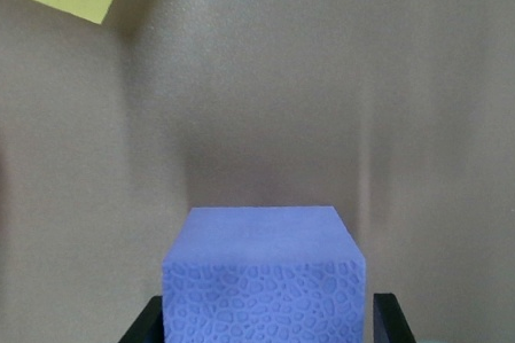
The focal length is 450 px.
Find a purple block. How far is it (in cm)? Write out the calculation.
Pixel: (263, 283)
Edges: (164, 314), (363, 314)
Apparent span = 363 - 164 = 199 px
Actual span ≈ 5.8 cm
Distance from the camera = focal length * actual span / apparent span = 450 * 5.8 / 199 = 13.1 cm
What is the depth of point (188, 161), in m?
0.182
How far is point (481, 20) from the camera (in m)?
0.183
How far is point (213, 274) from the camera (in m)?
0.126
